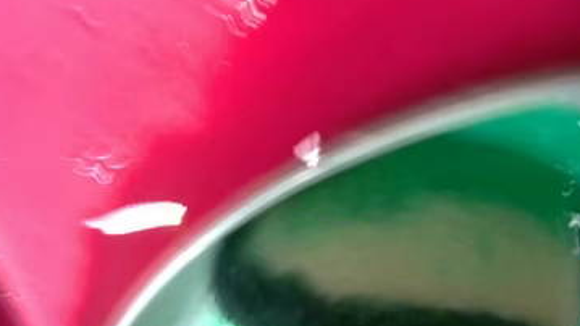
**Question:** Along the viewing direction, how far away is the green-and-cream sponge located at x=403, y=278? Say it as you would aloud.
**Answer:** eight centimetres

**Question:** Depth reading at the spot at pixel x=294, y=255? Say it as you would aloud.
**Answer:** eight centimetres

**Question:** camera to the spot at pixel x=31, y=89 distance pls
Say it as you would aloud.
**Answer:** nine centimetres

**Question:** Is the separation between the spot at pixel x=370, y=118 and the camera under 10 centimetres?
**Answer:** yep

**Question:** Estimate the distance from the camera to the spot at pixel x=8, y=52. Say it as you would aloud.
**Answer:** eight centimetres

